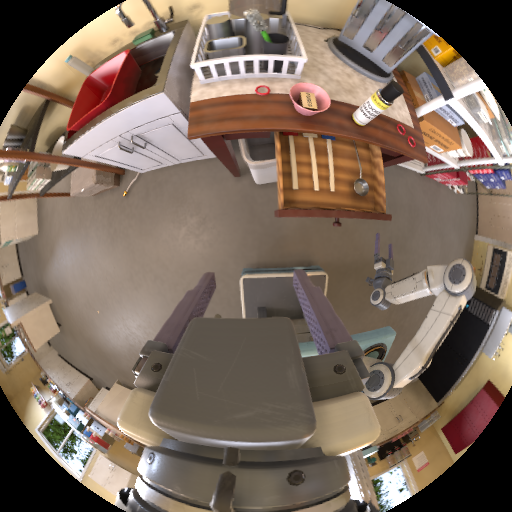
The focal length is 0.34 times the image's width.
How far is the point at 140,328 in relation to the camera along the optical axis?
1429mm

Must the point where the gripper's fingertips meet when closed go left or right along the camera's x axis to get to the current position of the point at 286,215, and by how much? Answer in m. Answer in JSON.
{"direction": "right", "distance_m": 0.084}

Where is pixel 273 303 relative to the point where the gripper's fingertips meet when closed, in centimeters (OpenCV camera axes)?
(11.3, 27.8, 89.6)

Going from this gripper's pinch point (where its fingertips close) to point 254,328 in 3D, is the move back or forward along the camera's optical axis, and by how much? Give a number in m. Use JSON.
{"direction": "back", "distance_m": 0.124}

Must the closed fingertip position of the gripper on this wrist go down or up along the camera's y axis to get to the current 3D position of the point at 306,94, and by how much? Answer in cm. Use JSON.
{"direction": "up", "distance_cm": 45.8}

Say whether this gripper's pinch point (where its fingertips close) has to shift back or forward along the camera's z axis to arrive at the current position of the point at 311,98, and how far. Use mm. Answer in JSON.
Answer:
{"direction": "forward", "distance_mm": 143}

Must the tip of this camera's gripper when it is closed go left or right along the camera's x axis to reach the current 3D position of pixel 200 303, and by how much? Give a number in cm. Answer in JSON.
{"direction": "left", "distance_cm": 3.9}

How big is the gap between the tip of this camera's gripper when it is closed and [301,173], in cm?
46.0

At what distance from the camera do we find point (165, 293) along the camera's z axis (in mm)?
1313

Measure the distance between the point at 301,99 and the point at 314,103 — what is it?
0.04 metres

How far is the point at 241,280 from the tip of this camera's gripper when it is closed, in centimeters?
87.8

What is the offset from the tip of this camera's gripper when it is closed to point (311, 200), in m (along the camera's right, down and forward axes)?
(0.180, -0.200, 0.349)

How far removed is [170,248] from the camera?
1220mm

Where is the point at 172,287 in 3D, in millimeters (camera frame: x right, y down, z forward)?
(-689, 260, 1297)

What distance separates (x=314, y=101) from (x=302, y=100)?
0.03 metres

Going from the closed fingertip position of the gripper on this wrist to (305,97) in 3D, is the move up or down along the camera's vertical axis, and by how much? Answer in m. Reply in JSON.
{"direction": "up", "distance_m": 0.445}

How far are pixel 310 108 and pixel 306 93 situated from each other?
0.180 ft

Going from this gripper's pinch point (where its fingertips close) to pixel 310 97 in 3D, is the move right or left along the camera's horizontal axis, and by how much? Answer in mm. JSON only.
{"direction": "right", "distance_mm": 148}

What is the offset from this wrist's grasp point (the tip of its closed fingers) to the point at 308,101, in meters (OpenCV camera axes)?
(0.141, -0.432, 0.146)

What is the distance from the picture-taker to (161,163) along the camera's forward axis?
0.90 m
